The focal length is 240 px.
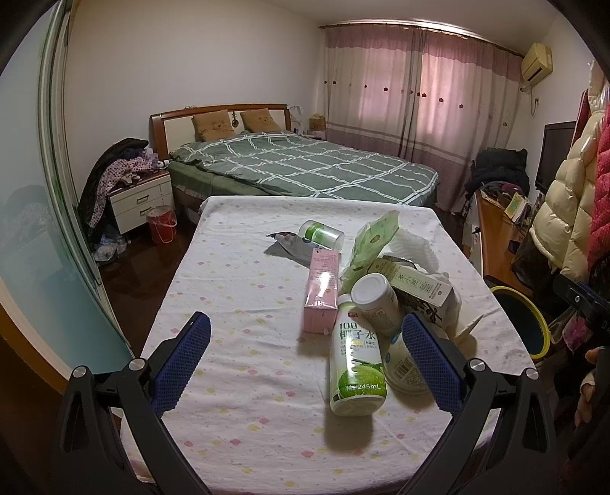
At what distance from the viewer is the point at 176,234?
180.5 centimetres

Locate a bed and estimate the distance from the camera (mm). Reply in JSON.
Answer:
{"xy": [301, 167], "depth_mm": 1616}

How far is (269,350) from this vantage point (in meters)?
0.27

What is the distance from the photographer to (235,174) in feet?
4.63

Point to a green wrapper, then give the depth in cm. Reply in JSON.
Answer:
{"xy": [372, 240], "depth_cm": 30.8}

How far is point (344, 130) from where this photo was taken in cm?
318.6

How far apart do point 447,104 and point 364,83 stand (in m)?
1.23

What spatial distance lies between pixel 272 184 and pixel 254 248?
35.14 inches

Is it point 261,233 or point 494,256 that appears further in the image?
point 494,256

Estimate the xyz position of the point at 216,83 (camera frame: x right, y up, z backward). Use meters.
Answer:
(-0.969, 1.867, -1.993)

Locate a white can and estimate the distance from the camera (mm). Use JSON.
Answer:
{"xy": [376, 302], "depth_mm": 243}

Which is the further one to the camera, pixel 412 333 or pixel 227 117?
pixel 227 117

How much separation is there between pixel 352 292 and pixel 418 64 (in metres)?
3.42

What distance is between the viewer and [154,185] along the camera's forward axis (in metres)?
1.63

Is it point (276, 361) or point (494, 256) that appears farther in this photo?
point (494, 256)

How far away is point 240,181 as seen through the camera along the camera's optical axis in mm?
1361

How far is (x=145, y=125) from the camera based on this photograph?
1.64 m

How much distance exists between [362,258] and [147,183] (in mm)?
1946

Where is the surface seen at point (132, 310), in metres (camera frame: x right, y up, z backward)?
(-1.049, -0.372, -1.127)

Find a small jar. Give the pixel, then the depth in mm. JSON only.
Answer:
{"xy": [320, 234], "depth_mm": 409}

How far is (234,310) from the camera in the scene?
31.3 centimetres

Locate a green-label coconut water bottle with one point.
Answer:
(357, 365)

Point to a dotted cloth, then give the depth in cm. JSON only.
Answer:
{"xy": [236, 304], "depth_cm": 32.2}
